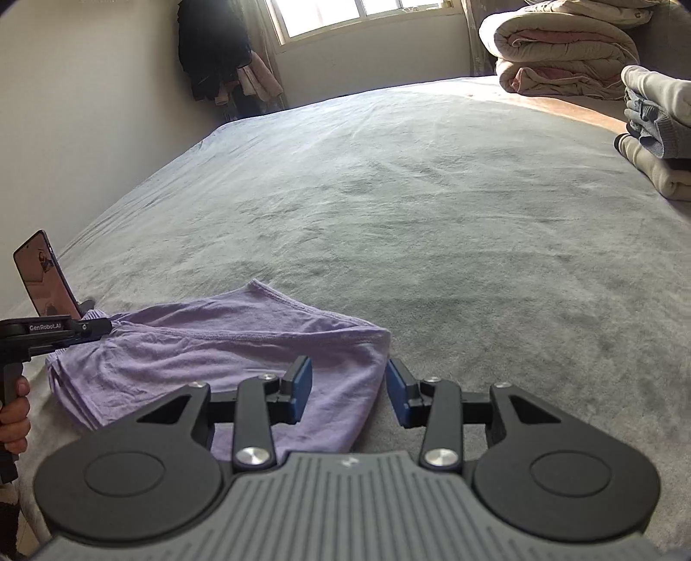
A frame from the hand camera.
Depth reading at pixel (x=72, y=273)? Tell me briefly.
About 22.4 inches from the camera.
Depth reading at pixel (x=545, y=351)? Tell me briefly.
About 6.5 inches from the camera.
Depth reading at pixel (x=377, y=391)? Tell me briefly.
About 6.2 inches from the camera.
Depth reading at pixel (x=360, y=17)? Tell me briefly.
About 71.8 inches from the camera.
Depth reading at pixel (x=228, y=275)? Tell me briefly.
About 13.1 inches from the camera.
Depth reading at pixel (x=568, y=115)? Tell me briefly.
About 19.8 inches from the camera.
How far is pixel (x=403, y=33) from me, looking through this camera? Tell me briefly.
71.1 inches.
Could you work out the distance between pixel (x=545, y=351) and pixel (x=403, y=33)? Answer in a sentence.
I'd say 99.9 inches.
